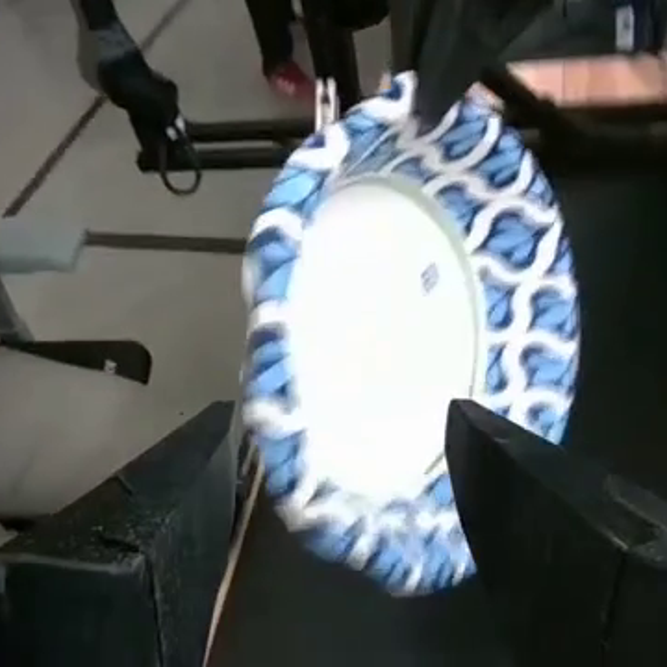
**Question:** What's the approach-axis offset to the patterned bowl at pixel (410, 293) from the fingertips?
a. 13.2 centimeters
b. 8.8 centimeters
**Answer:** a

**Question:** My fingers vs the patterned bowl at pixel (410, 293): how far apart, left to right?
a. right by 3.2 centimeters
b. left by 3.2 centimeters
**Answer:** a

